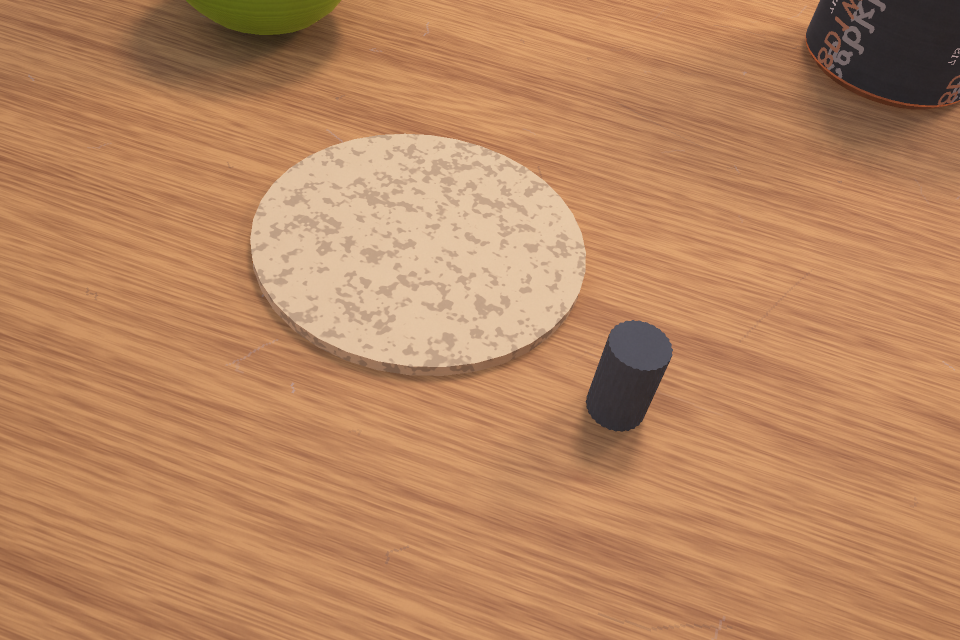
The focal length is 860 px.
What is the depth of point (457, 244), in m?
0.270
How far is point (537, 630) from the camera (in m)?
0.195
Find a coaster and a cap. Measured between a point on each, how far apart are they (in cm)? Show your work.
Coaster: at (417, 254), depth ≈ 26.5 cm
Cap: at (628, 375), depth ≈ 21.7 cm
Gap across the image ≈ 6.6 cm
Depth gap = 26.5 − 21.7 = 4.8 cm
Distance = √(gap across the image² + depth gap²) = √(6.6² + 4.8²) = 8.2 cm
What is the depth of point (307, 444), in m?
0.220
